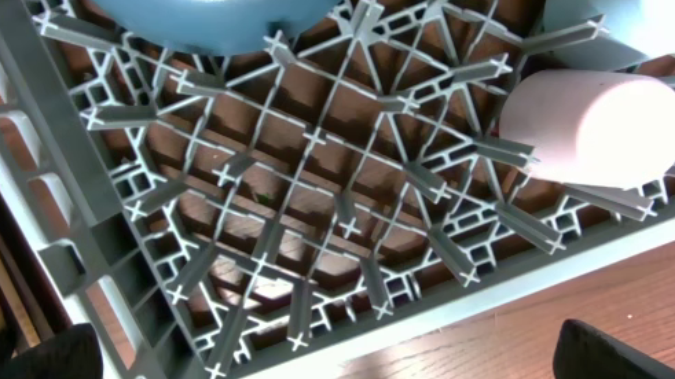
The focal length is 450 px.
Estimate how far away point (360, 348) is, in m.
0.334
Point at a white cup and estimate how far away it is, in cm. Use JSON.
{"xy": [601, 121], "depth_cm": 22.3}
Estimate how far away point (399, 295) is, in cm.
34.3
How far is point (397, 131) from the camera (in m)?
0.316
